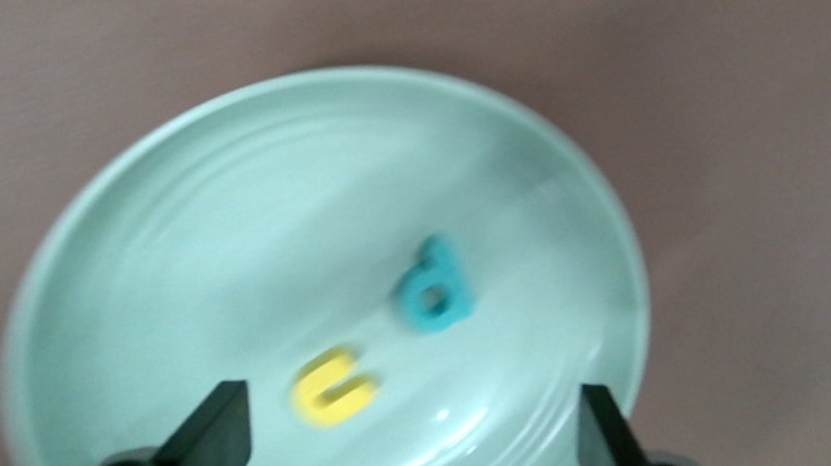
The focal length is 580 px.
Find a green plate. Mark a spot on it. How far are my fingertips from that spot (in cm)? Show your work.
Where the fingertips would meet: at (419, 398), depth ≈ 16.4 cm
Green plate: at (248, 243), depth ≈ 18.4 cm
Ahead = object depth - fingertip depth = 18.4 - 16.4 = 2.0 cm
Right of the fingertips ≈ -5.6 cm
Down from the fingertips ≈ -4.3 cm
Straight-line distance = √(ahead² + right² + down²) = √(2.0² + (-5.6)² + (-4.3)²) = 7.3 cm
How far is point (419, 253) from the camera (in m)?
0.199
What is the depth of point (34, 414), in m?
0.163
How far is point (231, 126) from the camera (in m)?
0.163
